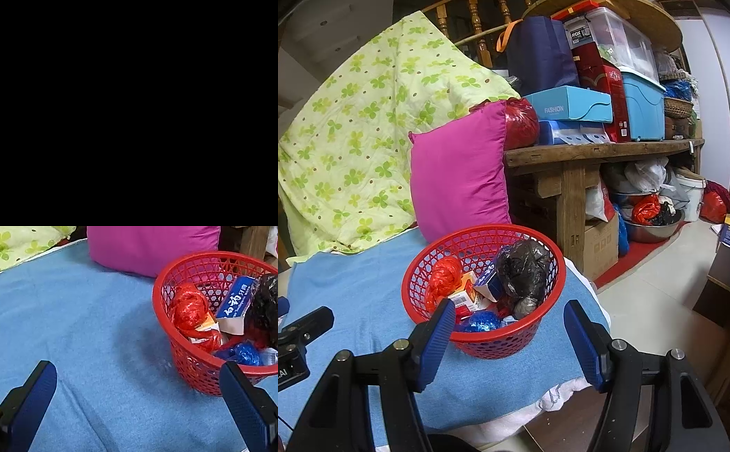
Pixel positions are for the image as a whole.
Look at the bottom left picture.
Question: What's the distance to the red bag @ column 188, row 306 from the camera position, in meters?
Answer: approximately 0.309 meters

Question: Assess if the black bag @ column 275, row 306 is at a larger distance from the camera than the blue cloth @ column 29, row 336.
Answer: no

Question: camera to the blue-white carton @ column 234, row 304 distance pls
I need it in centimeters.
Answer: approximately 33.1 centimeters

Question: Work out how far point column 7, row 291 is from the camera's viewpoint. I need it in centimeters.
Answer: approximately 59.2 centimeters

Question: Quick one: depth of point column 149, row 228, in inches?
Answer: approximately 17.5 inches

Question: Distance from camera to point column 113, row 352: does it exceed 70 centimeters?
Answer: no

